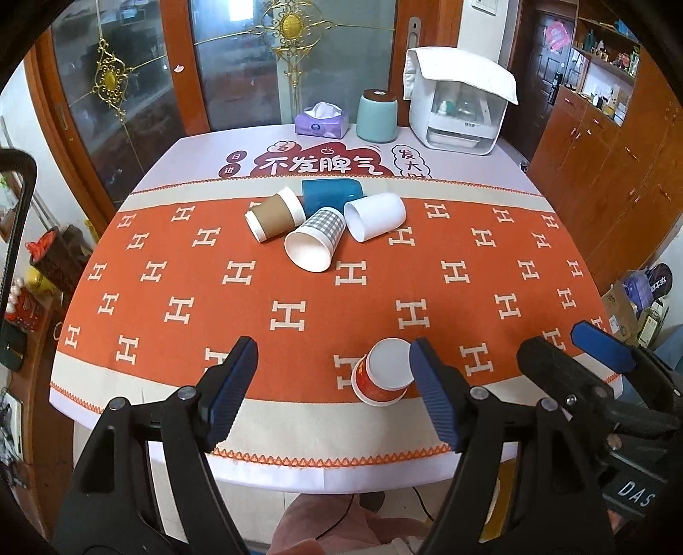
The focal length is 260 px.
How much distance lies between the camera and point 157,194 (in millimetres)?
535

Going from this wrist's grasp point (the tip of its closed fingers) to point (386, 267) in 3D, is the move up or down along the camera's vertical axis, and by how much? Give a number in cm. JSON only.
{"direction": "up", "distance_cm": 3.7}

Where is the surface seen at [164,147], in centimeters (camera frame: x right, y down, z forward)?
(-72.1, -51.4, 85.3)

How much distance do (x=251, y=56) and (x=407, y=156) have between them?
0.572 metres

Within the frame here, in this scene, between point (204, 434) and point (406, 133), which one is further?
point (406, 133)

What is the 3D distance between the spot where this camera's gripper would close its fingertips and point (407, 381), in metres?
0.149

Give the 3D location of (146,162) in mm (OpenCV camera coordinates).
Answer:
(-847, -480, 882)

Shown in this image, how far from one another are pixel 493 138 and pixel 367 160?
0.414 m

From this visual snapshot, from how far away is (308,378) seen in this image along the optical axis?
30.9cm

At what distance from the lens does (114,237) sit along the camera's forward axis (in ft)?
1.469

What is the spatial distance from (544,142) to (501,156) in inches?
68.61

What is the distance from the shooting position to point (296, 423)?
0.273 metres

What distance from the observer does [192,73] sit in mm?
561

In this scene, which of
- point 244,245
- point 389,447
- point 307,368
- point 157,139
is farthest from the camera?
point 157,139

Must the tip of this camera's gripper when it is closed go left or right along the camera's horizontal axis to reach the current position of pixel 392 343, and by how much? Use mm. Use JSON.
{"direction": "right", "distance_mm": 60}

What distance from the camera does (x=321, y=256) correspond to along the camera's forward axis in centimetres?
38.5

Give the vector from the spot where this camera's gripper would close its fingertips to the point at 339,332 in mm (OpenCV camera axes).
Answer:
(5, 51, 216)

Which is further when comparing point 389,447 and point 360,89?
point 360,89

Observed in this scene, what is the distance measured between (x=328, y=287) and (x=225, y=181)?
1.234 feet

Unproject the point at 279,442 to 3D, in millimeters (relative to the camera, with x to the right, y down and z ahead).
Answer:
(-66, 205, 257)

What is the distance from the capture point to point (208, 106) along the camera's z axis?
0.690 m

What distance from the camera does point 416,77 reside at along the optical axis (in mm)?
578

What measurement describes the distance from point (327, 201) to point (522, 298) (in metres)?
0.386

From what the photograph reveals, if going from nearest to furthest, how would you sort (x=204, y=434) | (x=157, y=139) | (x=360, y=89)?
(x=204, y=434)
(x=360, y=89)
(x=157, y=139)

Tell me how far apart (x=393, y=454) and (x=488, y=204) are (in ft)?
1.789

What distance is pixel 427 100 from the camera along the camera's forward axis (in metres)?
0.560

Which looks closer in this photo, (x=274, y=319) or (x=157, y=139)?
(x=274, y=319)
